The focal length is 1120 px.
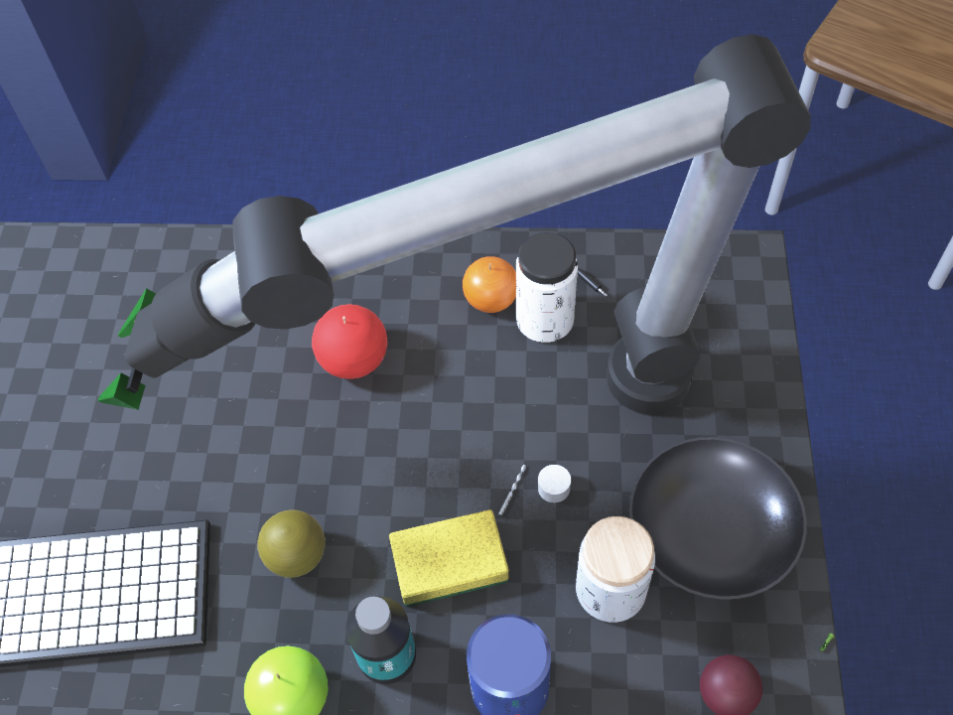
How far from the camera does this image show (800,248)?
243.4 cm

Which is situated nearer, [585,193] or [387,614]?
[585,193]

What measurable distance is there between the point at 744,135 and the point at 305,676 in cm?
60.5

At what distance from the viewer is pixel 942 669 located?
1945 mm

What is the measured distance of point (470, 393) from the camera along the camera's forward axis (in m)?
1.24

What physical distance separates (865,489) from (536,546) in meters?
1.20

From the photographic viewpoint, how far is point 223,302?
0.88 meters

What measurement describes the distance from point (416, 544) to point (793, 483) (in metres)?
0.39

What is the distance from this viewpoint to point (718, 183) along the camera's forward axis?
0.93m

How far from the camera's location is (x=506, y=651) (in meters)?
0.97

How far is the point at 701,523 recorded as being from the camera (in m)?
1.14

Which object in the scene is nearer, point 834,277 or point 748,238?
point 748,238

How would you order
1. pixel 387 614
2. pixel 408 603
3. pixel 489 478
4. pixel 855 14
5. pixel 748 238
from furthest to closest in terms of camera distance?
pixel 855 14
pixel 748 238
pixel 489 478
pixel 408 603
pixel 387 614

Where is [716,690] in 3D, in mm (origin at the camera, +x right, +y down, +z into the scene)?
(217, 301, 1010)

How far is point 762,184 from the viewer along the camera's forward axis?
2533 millimetres

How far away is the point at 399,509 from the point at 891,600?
1.22 metres

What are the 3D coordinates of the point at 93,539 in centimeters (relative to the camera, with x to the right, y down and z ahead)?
(-39.2, 18.6, 114.3)
